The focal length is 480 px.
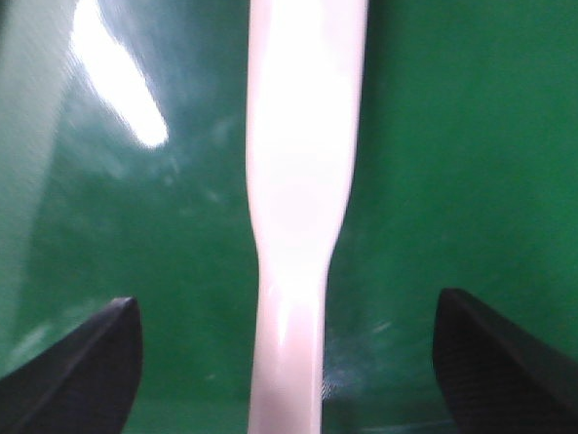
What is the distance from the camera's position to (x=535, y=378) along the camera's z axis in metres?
0.078

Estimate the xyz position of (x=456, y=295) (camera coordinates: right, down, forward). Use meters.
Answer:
(0.039, 0.018, 0.114)

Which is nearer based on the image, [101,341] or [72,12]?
[101,341]

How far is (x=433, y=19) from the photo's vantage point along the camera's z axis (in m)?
0.221

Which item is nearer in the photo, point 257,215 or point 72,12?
point 257,215

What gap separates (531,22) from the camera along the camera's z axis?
22.4 centimetres

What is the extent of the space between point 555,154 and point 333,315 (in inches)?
5.18

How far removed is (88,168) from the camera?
0.223m

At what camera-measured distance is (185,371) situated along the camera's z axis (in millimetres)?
240

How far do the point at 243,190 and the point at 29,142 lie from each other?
0.099m

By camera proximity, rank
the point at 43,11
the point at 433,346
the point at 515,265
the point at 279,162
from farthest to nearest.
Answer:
the point at 515,265 → the point at 43,11 → the point at 279,162 → the point at 433,346

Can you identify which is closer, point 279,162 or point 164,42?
point 279,162

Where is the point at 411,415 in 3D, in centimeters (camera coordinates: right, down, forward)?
(6.2, 10.1, 24.9)

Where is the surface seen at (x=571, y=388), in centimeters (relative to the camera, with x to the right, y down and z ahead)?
(4.3, 2.6, 7.5)

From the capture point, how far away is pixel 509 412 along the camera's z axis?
8.8 centimetres

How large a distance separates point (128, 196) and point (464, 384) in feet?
0.564

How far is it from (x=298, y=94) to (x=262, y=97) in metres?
0.013

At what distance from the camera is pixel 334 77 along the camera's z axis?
0.162 metres

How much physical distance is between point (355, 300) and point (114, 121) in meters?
0.143

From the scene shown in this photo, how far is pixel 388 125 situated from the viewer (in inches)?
8.95

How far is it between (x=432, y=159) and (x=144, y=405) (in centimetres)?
18.5

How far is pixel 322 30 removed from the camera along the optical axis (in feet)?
0.538

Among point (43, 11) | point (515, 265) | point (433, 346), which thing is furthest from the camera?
point (515, 265)
